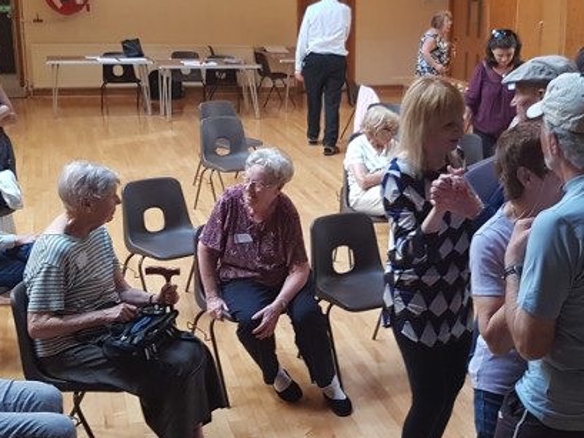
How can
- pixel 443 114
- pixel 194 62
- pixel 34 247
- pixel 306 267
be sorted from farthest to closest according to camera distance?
pixel 194 62, pixel 306 267, pixel 34 247, pixel 443 114

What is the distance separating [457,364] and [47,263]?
1618mm

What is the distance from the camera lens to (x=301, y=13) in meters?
16.1

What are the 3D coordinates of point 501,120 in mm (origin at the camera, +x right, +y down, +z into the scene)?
(1631, -767, 6984)

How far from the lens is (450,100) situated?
3.03 m

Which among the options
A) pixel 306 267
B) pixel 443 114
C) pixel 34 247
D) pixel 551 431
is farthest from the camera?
pixel 306 267

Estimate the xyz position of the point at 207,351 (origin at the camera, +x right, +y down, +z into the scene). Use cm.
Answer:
(-35, 56, 385)

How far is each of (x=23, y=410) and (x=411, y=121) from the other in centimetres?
176

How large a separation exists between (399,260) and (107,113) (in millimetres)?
11012

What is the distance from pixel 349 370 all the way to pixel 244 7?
11.9 meters

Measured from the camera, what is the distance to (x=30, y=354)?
368 centimetres

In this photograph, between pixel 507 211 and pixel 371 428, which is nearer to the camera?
pixel 507 211

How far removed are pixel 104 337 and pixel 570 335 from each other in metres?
2.09

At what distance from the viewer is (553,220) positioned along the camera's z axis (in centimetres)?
214

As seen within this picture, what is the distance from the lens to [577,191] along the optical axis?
2172 mm

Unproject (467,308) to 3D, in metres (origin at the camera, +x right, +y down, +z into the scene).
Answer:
(0.63, 0.32, 3.20)

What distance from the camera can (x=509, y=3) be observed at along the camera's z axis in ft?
42.3

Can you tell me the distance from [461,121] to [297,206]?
16.8 feet

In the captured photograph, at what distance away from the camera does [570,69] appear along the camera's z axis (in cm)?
390

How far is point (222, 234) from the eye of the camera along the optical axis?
441 centimetres

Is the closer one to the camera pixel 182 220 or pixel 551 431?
pixel 551 431

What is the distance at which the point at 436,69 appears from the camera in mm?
10335

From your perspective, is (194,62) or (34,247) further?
(194,62)
